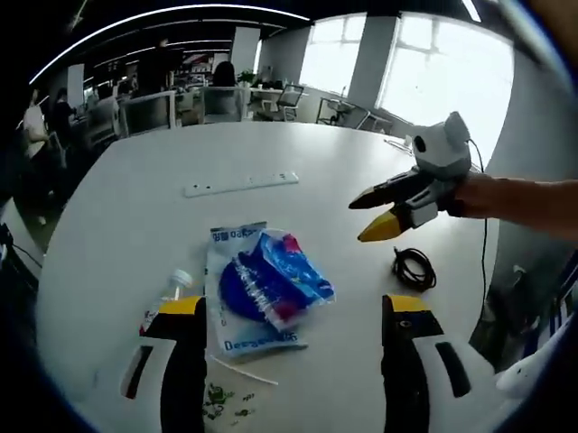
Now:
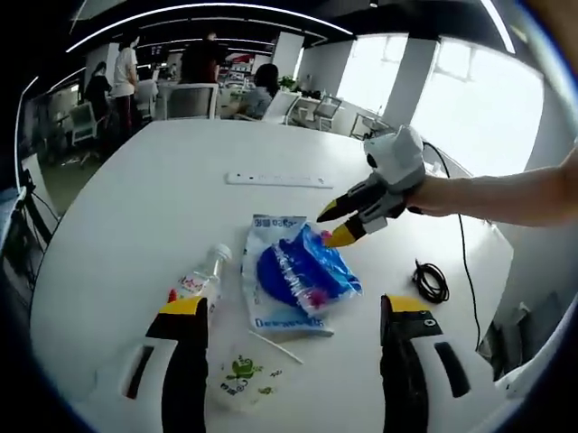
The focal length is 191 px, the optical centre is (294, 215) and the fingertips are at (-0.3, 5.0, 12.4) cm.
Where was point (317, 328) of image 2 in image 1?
[289, 343]
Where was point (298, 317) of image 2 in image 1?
[268, 334]
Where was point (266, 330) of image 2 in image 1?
[236, 352]
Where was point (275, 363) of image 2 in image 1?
[246, 387]
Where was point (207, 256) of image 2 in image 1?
[168, 284]
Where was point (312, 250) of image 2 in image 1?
[272, 260]
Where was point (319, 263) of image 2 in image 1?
[281, 274]
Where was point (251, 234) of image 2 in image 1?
[211, 251]
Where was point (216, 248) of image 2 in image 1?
[175, 275]
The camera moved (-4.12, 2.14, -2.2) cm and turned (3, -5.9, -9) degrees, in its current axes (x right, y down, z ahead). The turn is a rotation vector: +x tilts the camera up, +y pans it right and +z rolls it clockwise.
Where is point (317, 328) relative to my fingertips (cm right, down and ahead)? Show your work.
Match in image 1: (289, 343)
Lens distortion: too large to triangulate
Depth by eye ~ 20.7 cm
Right of the camera ~ 2.9 cm
Down from the camera ~ 14.2 cm
From the fingertips = (right, down, depth) - fingertips = (2.9, 14.2, 20.7) - (-0.3, 5.0, 12.4) = (3.2, 9.2, 8.3) cm
Would closing now pinch that exact spot? no
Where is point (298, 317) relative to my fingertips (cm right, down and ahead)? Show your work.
Match in image 1: (268, 334)
Lens distortion: too large to triangulate
Depth by eye ~ 21.8 cm
Right of the camera ~ 0.5 cm
Down from the camera ~ 13.1 cm
From the fingertips = (right, down, depth) - fingertips = (0.5, 13.1, 21.8) - (-0.3, 5.0, 12.4) = (0.8, 8.1, 9.4) cm
Would closing now pinch that exact spot? no
